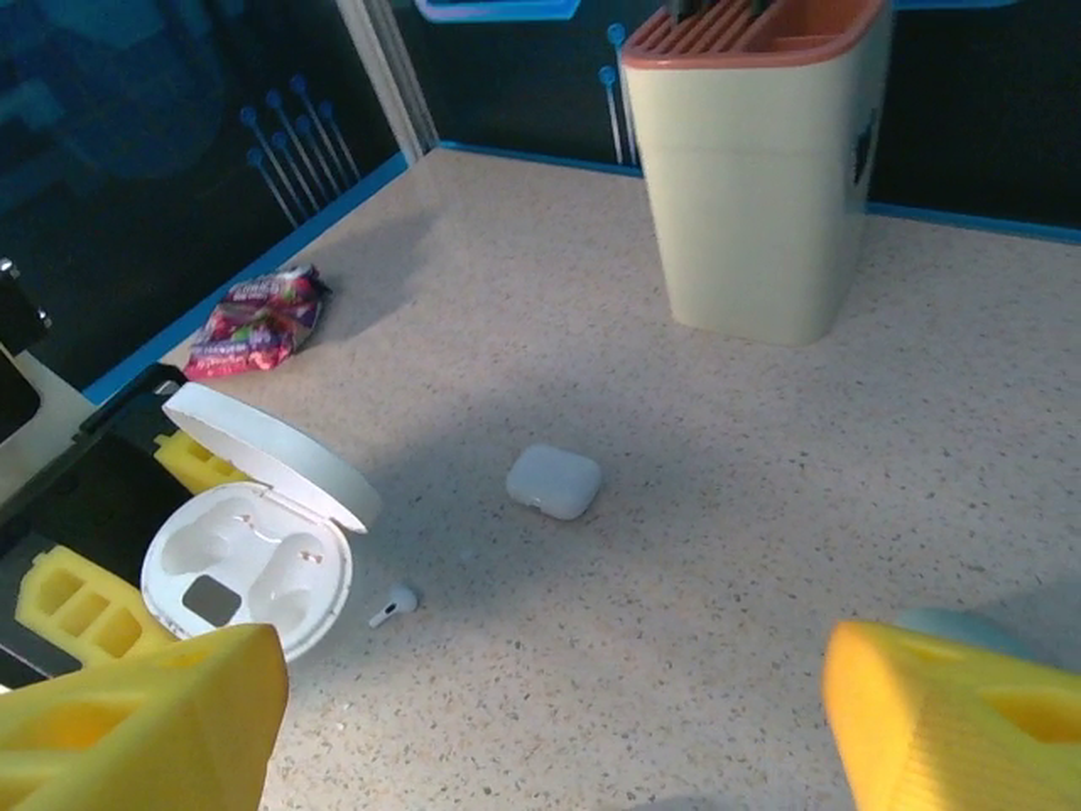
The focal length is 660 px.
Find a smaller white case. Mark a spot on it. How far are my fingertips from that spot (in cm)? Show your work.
Where the fingertips would meet: at (552, 658), depth ≈ 9.3 cm
Smaller white case: at (553, 480), depth ≈ 42.0 cm
Forward = object depth − fingertip depth = 42.0 − 9.3 = 32.7 cm
Right of the fingertips ≈ 0.5 cm
Down from the fingertips ≈ 0.9 cm
Total distance = √(forward² + right² + down²) = √(32.7² + 0.5² + 0.9²) = 32.7 cm
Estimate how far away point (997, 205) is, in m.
0.518
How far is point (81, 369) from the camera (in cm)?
69.0
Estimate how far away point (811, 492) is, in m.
0.388
